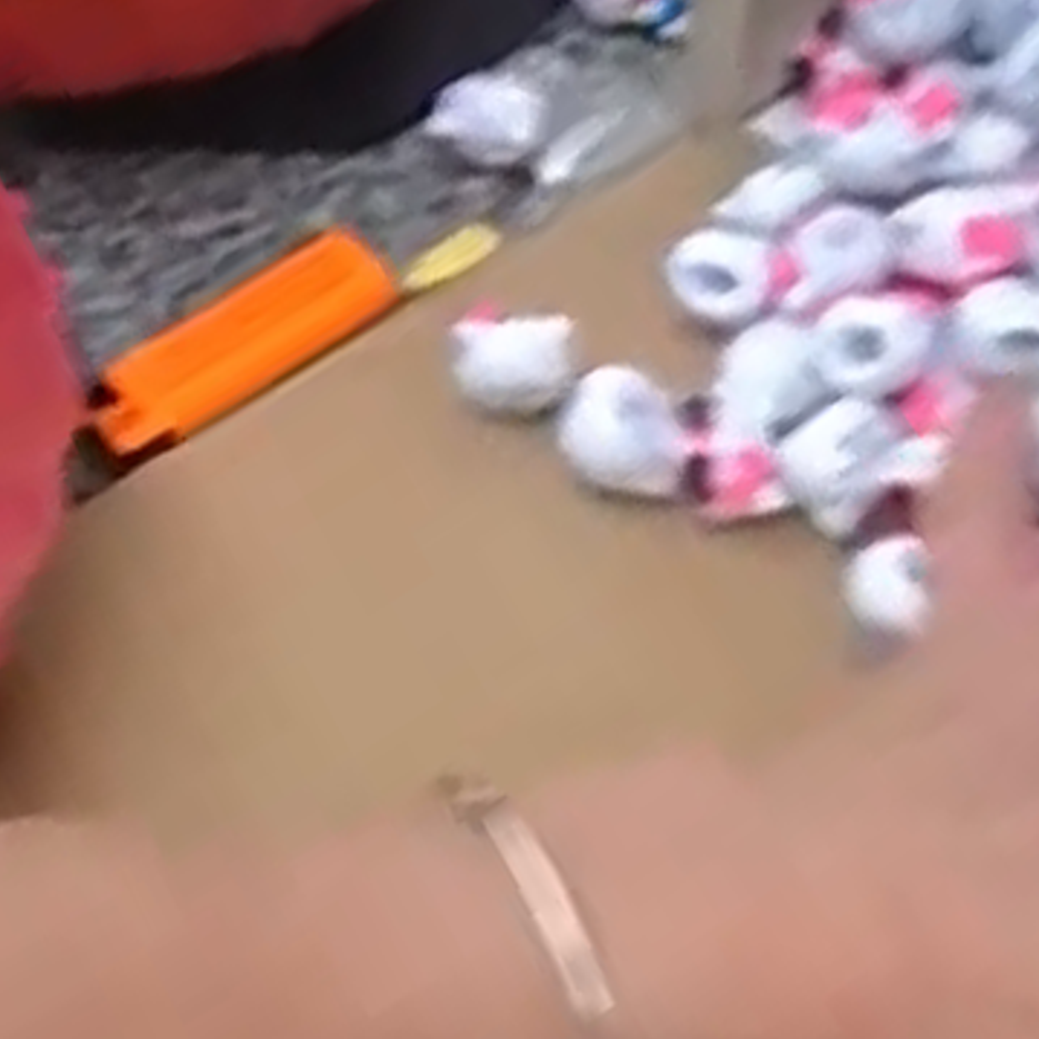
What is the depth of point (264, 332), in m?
0.449
